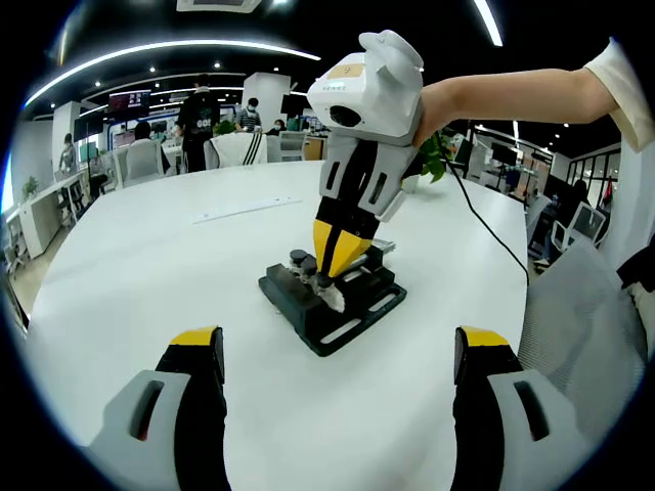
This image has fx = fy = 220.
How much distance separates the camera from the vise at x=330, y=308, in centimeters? Its depth is about 21.1 cm.
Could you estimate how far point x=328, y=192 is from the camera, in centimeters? That's 19.3 cm.
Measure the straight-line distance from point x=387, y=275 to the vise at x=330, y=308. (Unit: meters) It's about 0.103 m.
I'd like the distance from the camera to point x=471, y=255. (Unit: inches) Somewhere near 15.8 in.
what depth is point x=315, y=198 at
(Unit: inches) Roughly 23.7 in from the viewpoint.
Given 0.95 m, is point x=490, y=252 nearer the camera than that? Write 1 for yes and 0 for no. 1
